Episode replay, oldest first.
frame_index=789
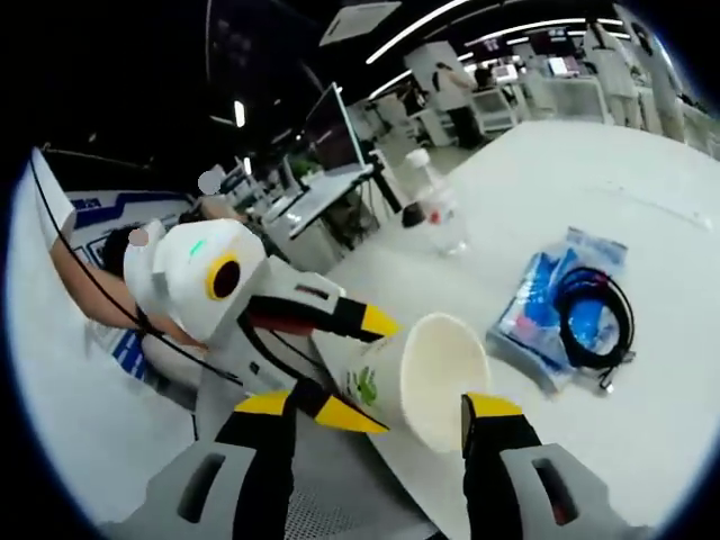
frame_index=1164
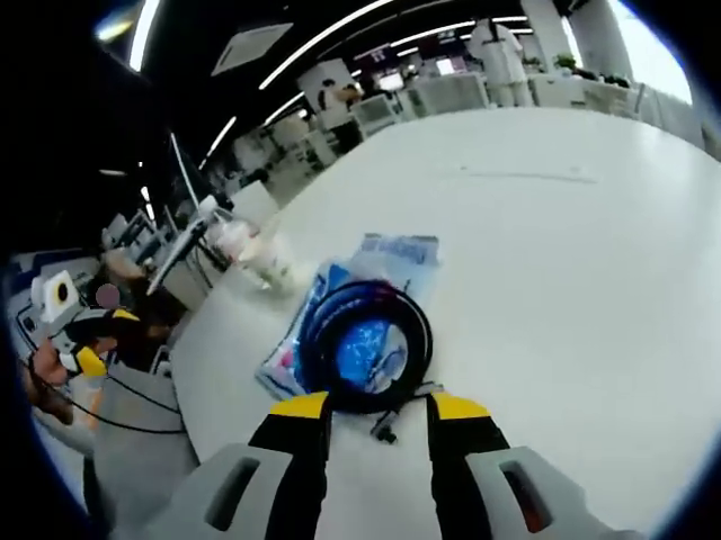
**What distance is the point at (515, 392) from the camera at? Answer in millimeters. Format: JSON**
{"result_mm": 130}

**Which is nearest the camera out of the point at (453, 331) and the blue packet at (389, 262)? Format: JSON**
{"result": "point at (453, 331)"}

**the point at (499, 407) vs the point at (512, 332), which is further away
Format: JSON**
{"result": "point at (512, 332)"}

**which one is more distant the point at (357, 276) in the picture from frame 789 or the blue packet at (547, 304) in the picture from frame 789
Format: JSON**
{"result": "point at (357, 276) in the picture from frame 789"}

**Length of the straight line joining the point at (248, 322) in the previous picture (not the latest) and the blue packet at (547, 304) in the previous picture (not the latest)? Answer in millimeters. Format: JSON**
{"result_mm": 278}

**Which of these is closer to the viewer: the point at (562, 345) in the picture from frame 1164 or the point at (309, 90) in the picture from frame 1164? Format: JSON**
{"result": "point at (562, 345) in the picture from frame 1164"}

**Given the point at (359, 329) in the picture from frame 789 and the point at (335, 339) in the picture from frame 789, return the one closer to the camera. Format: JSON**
{"result": "point at (359, 329) in the picture from frame 789"}

